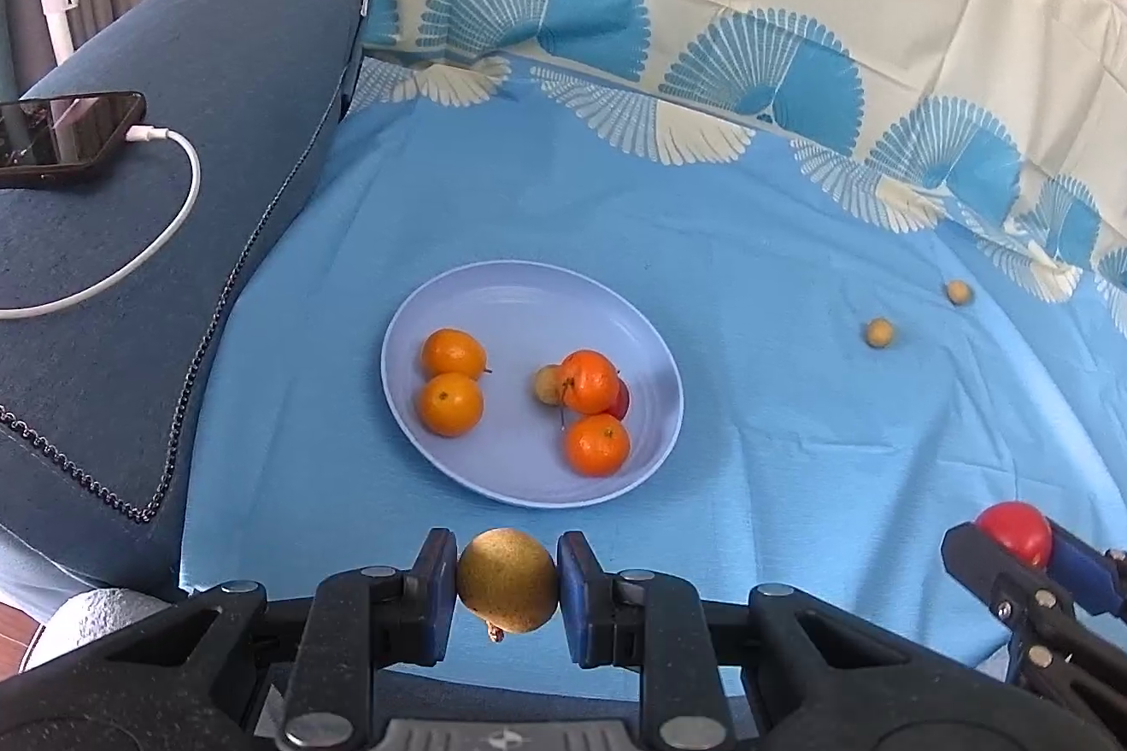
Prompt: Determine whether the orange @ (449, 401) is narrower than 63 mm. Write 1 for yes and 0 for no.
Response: 1

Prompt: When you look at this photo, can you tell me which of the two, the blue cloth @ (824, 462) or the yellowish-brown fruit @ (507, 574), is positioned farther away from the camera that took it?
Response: blue cloth

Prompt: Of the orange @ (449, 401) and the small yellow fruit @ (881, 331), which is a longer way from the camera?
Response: small yellow fruit

